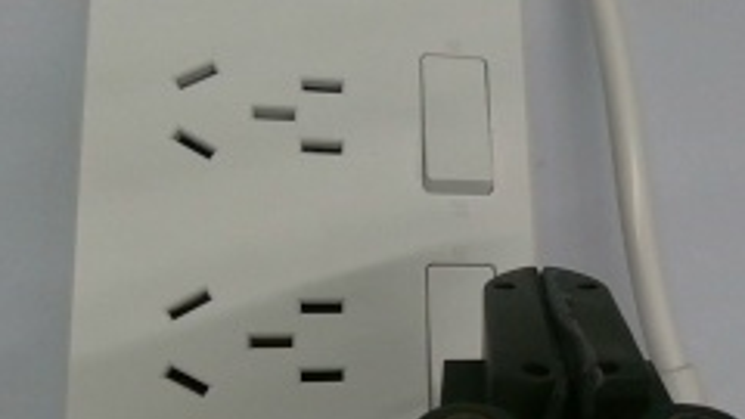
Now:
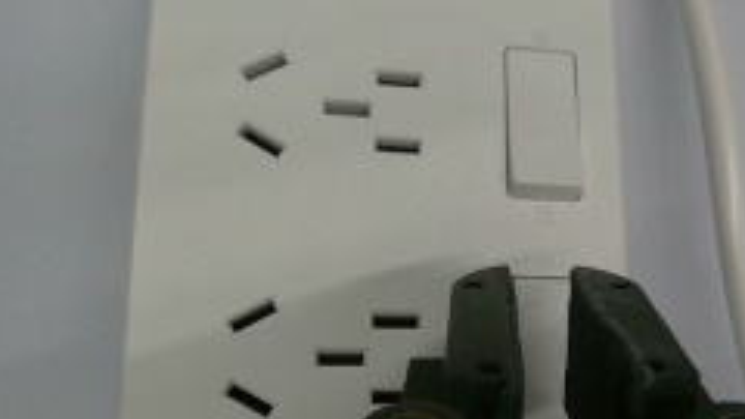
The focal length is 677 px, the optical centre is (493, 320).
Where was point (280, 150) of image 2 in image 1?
[212, 153]
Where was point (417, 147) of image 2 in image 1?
[340, 148]
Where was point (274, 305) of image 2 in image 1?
[209, 294]
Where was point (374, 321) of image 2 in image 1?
[301, 307]
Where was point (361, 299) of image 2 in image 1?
[292, 289]
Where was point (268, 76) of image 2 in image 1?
[199, 84]
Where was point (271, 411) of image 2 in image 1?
[207, 390]
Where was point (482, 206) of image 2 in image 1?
[401, 201]
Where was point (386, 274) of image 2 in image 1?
[313, 265]
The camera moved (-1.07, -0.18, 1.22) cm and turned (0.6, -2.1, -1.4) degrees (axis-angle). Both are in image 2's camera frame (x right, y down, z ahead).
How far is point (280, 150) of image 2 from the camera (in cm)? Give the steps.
Same point in image 1: (212, 153)
Lens distortion: small
Corrected for the turn = (212, 153) rotated by (-0.6, 2.1, 1.4) degrees = (245, 156)
Disparity in x = 245 − 280 = -35 px
Pixels from centre = 245 − 493 = -248 px
Depth = (focal length × move right − pixels from centre × move ahead) / disparity = (677 × (-1.07) − (-248) × 1.22) / (-35) = (-724.39 − (-302.56)) / (-35) = -421.83 / (-35) = 12.1 cm
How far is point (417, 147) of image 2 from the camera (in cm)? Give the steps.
Same point in image 1: (340, 148)
Lens distortion: small
Corrected for the turn = (340, 148) rotated by (-0.6, 2.1, 1.4) degrees = (370, 153)
Disparity in x = 370 − 417 = -47 px
Pixels from centre = 370 − 493 = -123 px
Depth = (focal length × move right − pixels from centre × move ahead) / disparity = (677 × (-1.07) − (-123) × 1.22) / (-47) = (-724.39 − (-150.06)) / (-47) = -574.33 / (-47) = 12.2 cm
